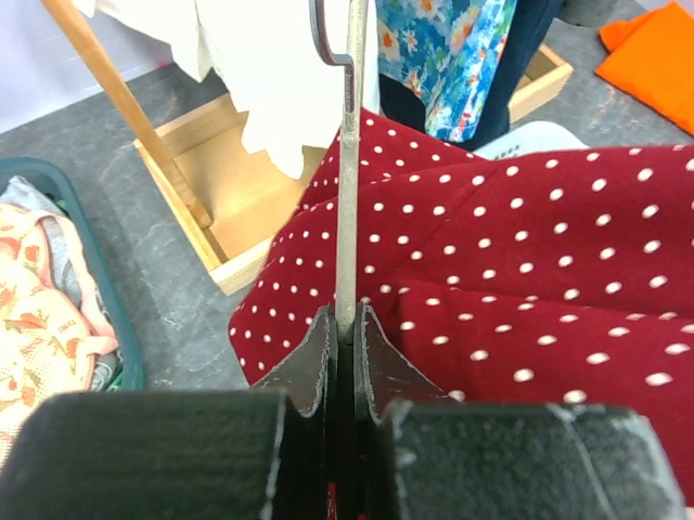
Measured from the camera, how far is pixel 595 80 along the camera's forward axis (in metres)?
0.659

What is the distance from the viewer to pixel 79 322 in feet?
1.393

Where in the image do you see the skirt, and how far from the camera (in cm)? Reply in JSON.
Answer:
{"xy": [521, 271], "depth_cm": 14.5}

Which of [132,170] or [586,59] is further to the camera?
[586,59]

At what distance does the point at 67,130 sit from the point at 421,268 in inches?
26.24

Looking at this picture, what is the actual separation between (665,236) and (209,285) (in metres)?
0.487

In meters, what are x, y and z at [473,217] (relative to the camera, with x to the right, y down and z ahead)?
(0.043, -0.016, 0.154)

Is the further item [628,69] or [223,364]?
[628,69]

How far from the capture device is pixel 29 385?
388mm

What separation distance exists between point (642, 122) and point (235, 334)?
2.282 feet

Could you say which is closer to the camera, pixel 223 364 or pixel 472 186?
pixel 472 186

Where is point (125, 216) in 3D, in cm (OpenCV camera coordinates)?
(-30.5, -6.0, 56.3)

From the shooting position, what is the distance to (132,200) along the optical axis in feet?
1.877

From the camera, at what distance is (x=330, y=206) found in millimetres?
180

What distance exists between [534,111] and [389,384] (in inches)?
26.01

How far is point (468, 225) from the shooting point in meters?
0.154

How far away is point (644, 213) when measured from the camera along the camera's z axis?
12.8 centimetres

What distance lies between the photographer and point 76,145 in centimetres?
60.6
